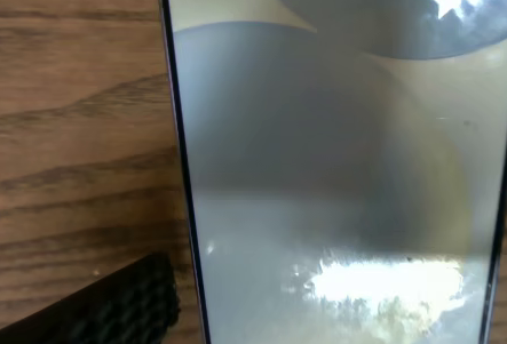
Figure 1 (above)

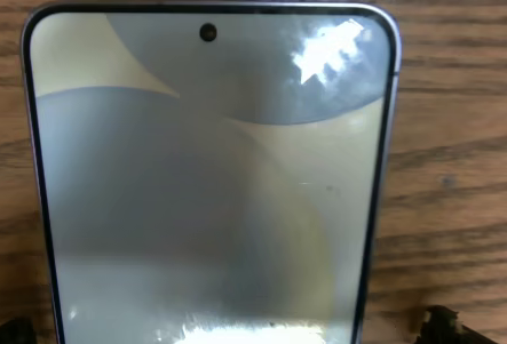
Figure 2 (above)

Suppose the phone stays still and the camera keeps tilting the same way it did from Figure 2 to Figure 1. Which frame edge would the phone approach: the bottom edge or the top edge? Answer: The top edge
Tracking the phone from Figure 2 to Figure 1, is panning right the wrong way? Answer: No
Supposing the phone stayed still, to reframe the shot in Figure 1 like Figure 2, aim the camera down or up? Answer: Up
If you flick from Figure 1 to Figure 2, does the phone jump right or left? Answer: Left
